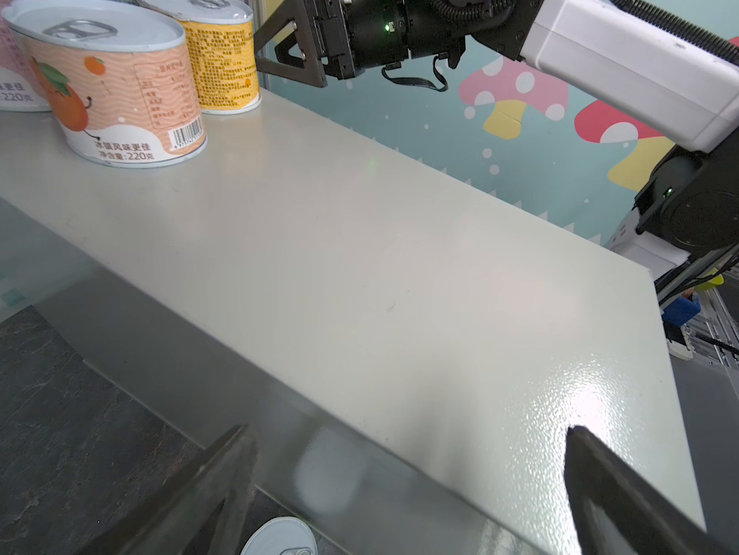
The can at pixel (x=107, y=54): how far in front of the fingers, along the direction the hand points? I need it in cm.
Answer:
Something like 12.2 centimetres.
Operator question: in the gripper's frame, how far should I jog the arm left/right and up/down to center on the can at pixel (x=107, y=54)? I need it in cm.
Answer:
Move the gripper 14.7 centimetres left and 10.7 centimetres up.
